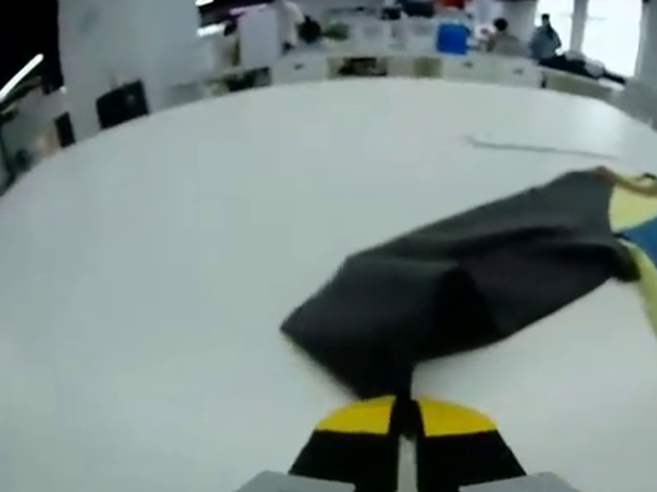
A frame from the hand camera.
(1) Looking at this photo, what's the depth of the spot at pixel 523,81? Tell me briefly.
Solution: The camera is 1840 millimeters from the spot at pixel 523,81.
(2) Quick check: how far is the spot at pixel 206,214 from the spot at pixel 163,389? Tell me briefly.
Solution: About 183 millimeters, straight-line.
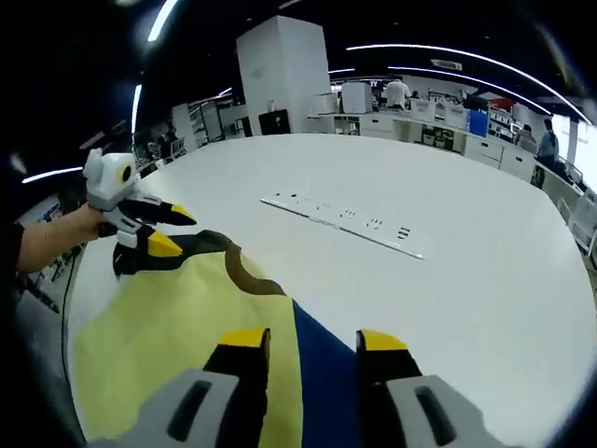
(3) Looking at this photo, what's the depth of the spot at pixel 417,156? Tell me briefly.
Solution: The camera is 494 millimeters from the spot at pixel 417,156.
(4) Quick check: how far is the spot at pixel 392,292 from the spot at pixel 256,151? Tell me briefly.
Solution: About 758 millimeters, straight-line.
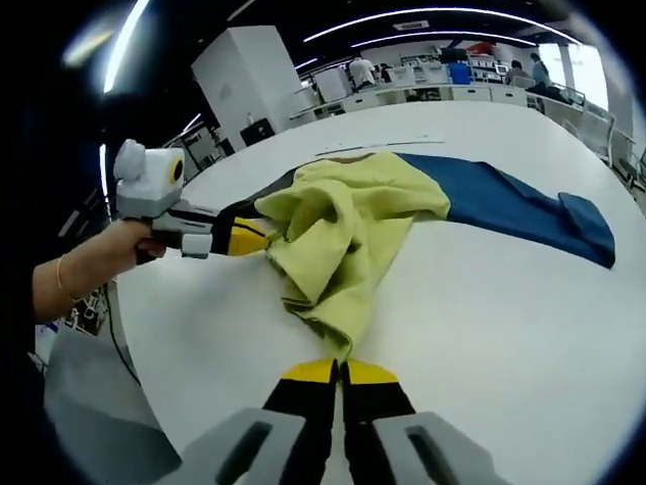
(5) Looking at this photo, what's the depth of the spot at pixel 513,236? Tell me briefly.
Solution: The camera is 140 millimeters from the spot at pixel 513,236.
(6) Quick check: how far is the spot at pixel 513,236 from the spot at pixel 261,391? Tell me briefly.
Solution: About 253 millimeters, straight-line.
